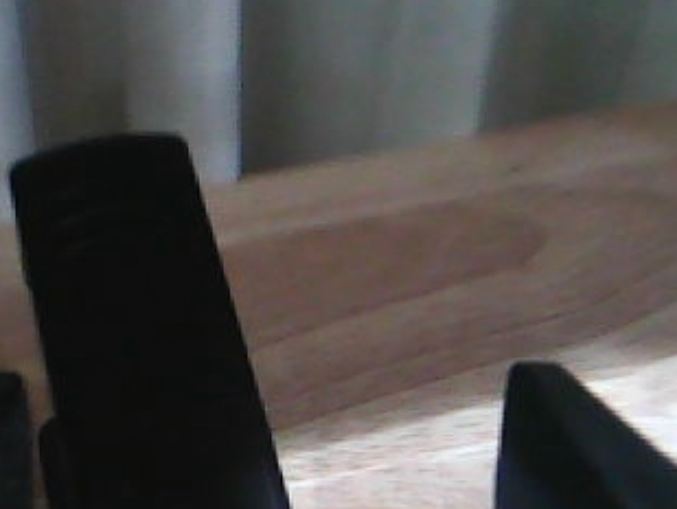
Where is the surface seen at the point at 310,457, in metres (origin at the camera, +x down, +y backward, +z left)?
(0.047, -0.255, 0.007)

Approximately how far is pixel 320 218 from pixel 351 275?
23mm

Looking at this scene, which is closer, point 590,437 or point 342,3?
point 590,437

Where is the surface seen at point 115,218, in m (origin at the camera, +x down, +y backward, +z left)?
(-0.006, -0.190, 0.040)

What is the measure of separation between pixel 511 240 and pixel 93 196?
0.152 m

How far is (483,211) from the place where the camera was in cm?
31.8

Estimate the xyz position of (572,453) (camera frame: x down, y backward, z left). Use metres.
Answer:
(0.016, -0.092, -0.019)

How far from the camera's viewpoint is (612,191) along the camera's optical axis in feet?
1.076

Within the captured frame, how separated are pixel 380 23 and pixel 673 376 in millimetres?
187

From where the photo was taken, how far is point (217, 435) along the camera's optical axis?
0.575ft

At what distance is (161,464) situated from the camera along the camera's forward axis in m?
0.172

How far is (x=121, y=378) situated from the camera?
17.7 cm

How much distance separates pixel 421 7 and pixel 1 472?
34.0cm

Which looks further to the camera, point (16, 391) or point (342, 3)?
point (342, 3)

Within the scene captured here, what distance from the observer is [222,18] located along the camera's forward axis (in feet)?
1.227

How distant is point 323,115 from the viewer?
44.1 centimetres

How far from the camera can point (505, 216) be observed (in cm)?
31.7

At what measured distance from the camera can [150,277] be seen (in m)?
0.186

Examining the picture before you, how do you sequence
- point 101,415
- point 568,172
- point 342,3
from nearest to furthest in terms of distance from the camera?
1. point 101,415
2. point 568,172
3. point 342,3

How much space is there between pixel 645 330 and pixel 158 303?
0.504 ft

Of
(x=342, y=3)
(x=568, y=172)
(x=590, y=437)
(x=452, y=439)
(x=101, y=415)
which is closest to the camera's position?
(x=590, y=437)

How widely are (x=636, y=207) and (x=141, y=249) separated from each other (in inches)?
7.20
